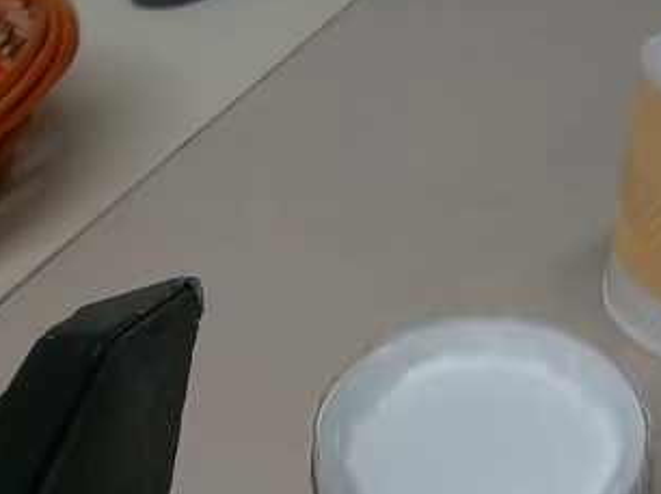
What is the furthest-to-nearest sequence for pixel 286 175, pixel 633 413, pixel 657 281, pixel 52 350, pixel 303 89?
pixel 303 89 > pixel 286 175 > pixel 657 281 > pixel 633 413 > pixel 52 350

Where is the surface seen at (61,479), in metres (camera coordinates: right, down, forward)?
(-0.020, 0.018, 0.067)

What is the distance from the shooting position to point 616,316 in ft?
0.833

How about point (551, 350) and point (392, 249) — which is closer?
point (551, 350)

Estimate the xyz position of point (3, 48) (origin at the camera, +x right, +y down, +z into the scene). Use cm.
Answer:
(-16.0, -9.8, 43.3)

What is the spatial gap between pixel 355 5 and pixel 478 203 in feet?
0.826

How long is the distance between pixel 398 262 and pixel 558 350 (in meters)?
0.154

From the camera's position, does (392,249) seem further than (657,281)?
Yes

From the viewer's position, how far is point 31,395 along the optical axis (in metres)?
0.073

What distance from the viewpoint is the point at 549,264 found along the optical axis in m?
0.284

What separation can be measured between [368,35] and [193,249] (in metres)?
0.213

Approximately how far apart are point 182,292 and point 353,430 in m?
0.050

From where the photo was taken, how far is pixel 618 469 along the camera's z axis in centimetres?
12.2

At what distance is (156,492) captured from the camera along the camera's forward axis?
0.288 ft

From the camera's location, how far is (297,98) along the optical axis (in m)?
0.430

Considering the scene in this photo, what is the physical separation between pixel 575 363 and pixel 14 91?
25.4cm

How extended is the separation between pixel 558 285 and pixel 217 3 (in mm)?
377

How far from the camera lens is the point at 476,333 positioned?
0.155 metres

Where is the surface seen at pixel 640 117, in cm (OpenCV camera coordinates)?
(8.5, -3.6, 22.7)

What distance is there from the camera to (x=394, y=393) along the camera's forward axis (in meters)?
0.144

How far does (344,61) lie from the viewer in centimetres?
45.8

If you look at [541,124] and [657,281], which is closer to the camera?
[657,281]

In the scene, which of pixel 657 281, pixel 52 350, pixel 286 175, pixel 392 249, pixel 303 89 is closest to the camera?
pixel 52 350
